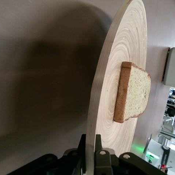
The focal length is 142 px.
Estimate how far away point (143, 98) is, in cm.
31.8
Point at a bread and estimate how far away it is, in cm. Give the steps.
Location: (133, 92)
Edges: (129, 118), (137, 66)
Size in the image = sqrt((137 - 129)^2 + (118 - 66)^2) = 53 px
Actual size ≈ 9.7 cm
Distance from the camera = focal length * actual size / size in the image = 142 * 9.7 / 53 = 26.0 cm
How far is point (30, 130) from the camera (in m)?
0.166
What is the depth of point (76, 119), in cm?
23.7
